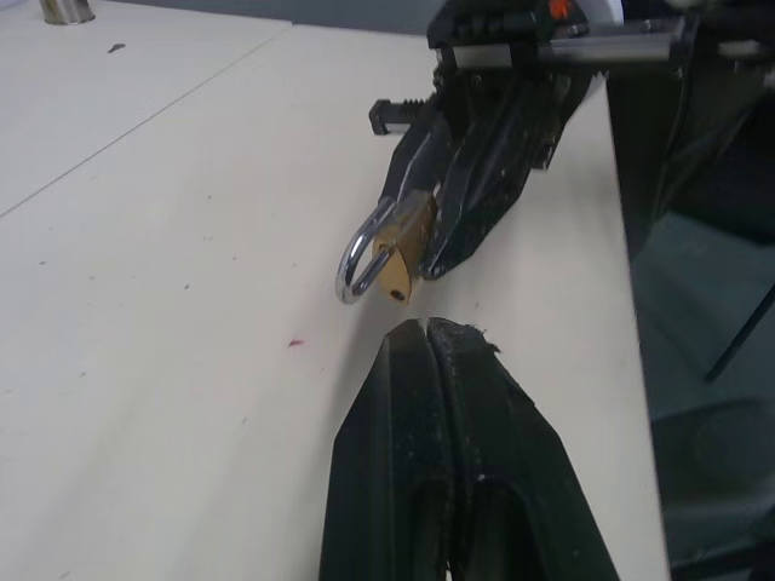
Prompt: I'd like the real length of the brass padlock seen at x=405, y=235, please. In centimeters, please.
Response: 3.1 centimetres.

